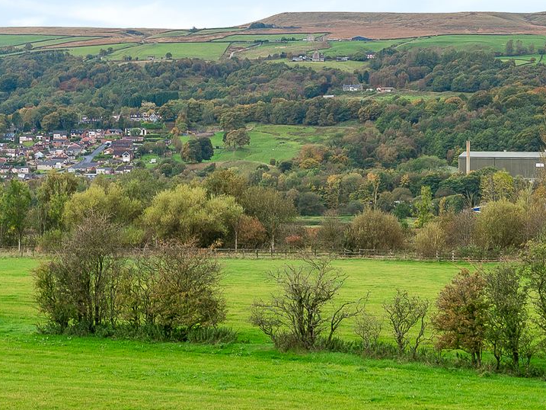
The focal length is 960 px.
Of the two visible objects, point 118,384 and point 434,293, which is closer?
point 118,384

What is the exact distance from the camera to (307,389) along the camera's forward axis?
3544cm

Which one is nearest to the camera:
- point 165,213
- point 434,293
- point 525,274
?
point 525,274

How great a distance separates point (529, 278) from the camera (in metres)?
40.7

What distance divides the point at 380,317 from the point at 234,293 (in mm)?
12209

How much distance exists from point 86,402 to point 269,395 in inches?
251

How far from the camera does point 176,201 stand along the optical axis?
246 feet

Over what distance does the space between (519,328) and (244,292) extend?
20954mm

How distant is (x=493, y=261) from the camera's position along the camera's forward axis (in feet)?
227

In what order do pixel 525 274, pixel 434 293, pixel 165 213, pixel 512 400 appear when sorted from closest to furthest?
pixel 512 400
pixel 525 274
pixel 434 293
pixel 165 213

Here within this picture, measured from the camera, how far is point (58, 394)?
33483 mm

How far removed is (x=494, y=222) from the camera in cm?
7208

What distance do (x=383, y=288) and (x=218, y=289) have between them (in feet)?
36.3

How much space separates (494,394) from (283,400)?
24.7ft

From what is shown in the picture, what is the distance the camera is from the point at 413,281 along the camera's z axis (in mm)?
61458

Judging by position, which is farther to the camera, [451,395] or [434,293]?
[434,293]

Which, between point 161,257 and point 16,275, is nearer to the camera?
point 161,257

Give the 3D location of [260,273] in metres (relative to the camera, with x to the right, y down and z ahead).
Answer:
(-0.97, 4.48, 64.62)

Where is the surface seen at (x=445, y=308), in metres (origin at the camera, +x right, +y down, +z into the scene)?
(6.92, 4.09, 40.47)

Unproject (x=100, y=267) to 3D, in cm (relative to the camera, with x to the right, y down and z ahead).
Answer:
(-824, 297, 4566)

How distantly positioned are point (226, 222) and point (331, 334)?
33.4m

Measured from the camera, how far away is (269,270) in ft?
215

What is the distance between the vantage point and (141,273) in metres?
45.4
